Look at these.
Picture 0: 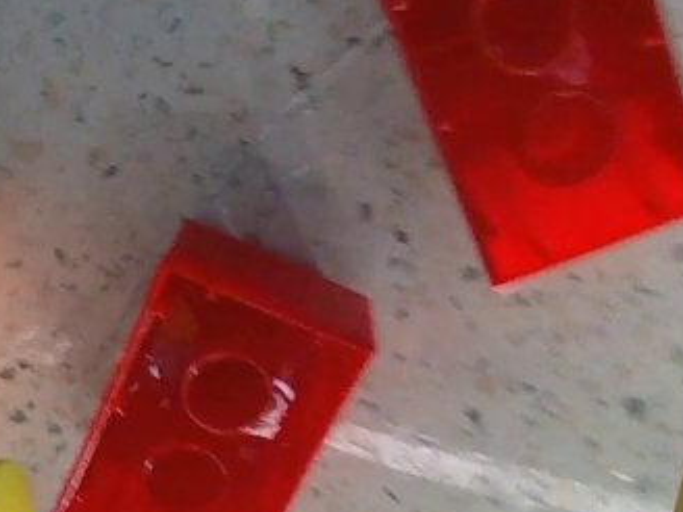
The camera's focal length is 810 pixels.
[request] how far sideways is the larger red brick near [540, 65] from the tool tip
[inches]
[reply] The horizontal offset in the image from the tool tip to the larger red brick near [540, 65] is 0.9 inches to the right.
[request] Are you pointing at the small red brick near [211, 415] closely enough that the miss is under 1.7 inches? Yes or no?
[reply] yes
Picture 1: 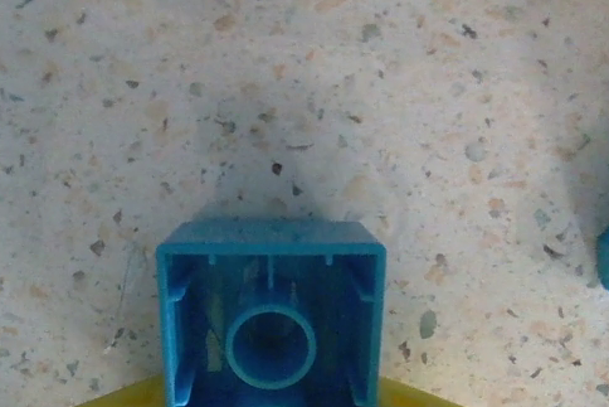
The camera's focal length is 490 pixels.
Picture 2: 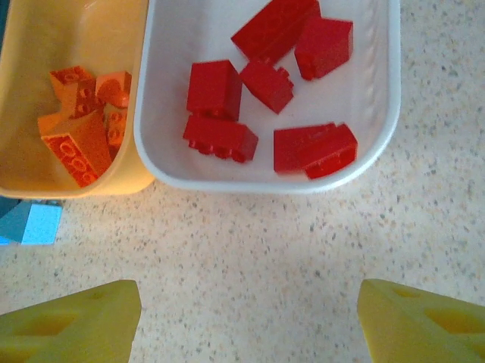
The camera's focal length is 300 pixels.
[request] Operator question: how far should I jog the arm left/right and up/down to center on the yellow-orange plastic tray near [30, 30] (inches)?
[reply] For a straight-on approach to the yellow-orange plastic tray near [30, 30], shift the end effector 8.4 inches to the left and 3.2 inches up.
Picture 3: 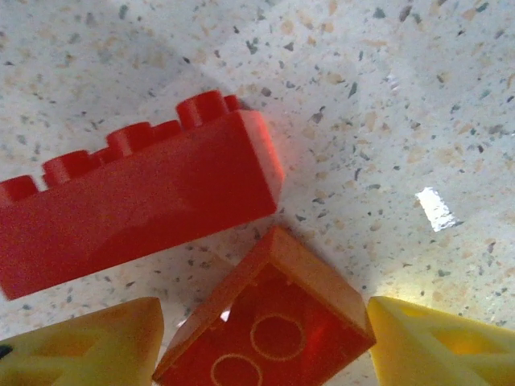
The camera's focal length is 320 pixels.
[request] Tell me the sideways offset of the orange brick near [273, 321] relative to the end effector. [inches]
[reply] The horizontal offset in the image from the tool tip to the orange brick near [273, 321] is 0.1 inches to the right.
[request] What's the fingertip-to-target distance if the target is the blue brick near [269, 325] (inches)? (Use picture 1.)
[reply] The blue brick near [269, 325] is located 0.6 inches from the end effector's fingertips.
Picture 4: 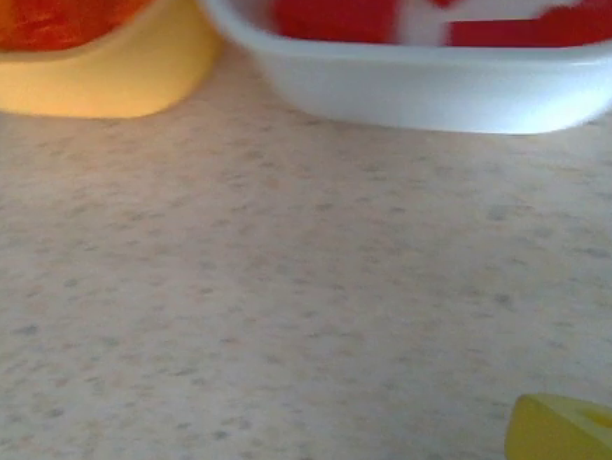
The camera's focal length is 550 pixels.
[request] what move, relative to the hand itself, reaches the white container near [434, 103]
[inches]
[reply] Using the gripper's own axes, the move from the fingertips to the white container near [434, 103] is 2.7 inches to the right, 1.0 inches up and 4.5 inches forward.
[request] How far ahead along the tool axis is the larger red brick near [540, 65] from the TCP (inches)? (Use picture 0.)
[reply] The fingertips would draw even with the larger red brick near [540, 65] after a forward move of 1.2 inches.
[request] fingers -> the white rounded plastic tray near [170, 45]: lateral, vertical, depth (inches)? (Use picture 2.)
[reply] Along the gripper's own axes, the white rounded plastic tray near [170, 45] is offset from the fingertips by 2.3 inches to the left, 2.7 inches up and 7.3 inches forward.
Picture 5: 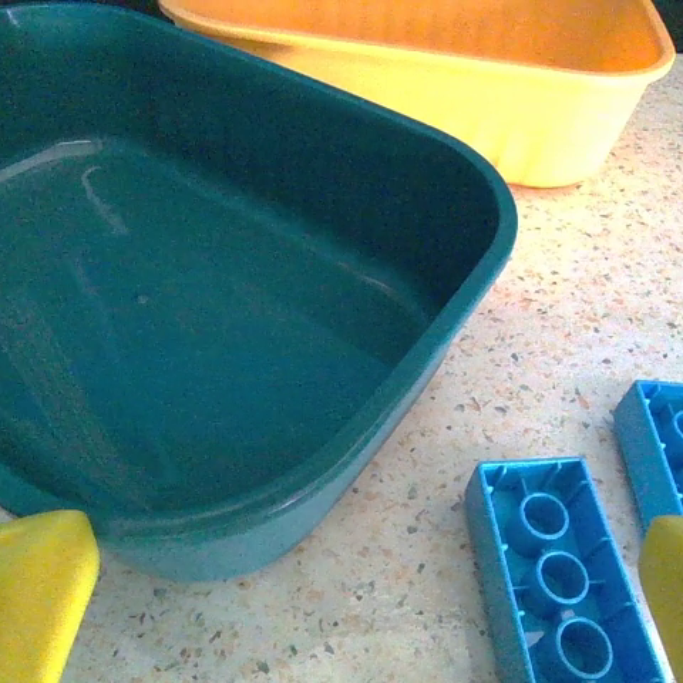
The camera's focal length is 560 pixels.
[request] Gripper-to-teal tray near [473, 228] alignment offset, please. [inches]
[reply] Aiming the tool tip at the teal tray near [473, 228] without moving forward requires 1.3 inches to the right and 0.9 inches up.
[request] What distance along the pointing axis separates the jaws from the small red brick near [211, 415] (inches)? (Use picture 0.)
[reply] For the fingertips to be even with the small red brick near [211, 415], the arm must advance 0.8 inches.
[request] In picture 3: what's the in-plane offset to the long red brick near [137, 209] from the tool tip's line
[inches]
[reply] Getting the TCP in line with the long red brick near [137, 209] takes 1.0 inches to the left and 1.7 inches up.
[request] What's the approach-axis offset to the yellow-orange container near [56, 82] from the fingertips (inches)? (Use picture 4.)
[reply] Looking down the gripper's axis, the fingertips are behind the yellow-orange container near [56, 82] by 5.9 inches.
